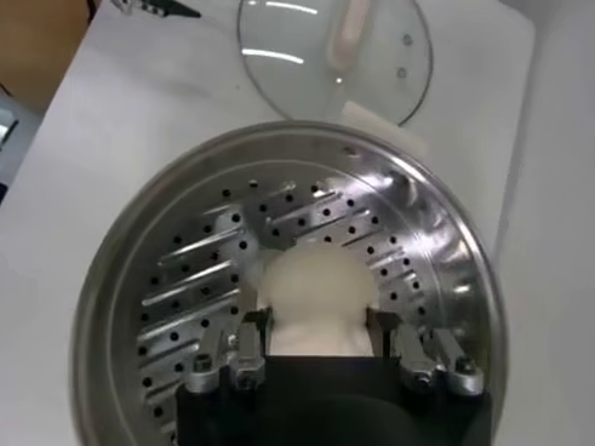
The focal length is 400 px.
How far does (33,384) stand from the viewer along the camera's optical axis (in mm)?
400

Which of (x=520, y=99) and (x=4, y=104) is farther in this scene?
(x=4, y=104)

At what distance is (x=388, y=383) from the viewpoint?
0.147m

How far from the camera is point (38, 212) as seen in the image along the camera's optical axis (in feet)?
1.402

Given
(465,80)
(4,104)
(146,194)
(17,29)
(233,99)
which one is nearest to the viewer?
(146,194)

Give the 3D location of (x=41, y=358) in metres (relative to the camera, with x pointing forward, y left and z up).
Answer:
(0.405, 0.262, -0.138)

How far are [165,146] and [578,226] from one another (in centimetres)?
49.7

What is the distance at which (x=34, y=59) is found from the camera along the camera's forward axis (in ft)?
3.833

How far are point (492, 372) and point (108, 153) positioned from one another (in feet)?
1.444

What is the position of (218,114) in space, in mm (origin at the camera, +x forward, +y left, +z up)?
(492, 97, 134)

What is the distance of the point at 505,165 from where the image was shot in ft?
1.944

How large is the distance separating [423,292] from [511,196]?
0.319 m

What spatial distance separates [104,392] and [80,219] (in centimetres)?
23.6

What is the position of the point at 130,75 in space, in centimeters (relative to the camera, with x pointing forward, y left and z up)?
(47.5, 20.0, 17.6)

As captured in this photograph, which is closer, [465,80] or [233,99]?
[233,99]

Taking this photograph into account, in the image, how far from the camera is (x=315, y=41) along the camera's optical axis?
0.539 meters

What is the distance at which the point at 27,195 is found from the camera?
428mm

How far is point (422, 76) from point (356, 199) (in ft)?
1.032

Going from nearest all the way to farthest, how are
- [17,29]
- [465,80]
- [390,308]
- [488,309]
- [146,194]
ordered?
[146,194]
[488,309]
[390,308]
[465,80]
[17,29]

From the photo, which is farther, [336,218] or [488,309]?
[336,218]

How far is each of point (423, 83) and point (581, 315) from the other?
1.188 ft

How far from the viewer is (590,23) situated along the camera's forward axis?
1.825 ft

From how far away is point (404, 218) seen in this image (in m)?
0.349
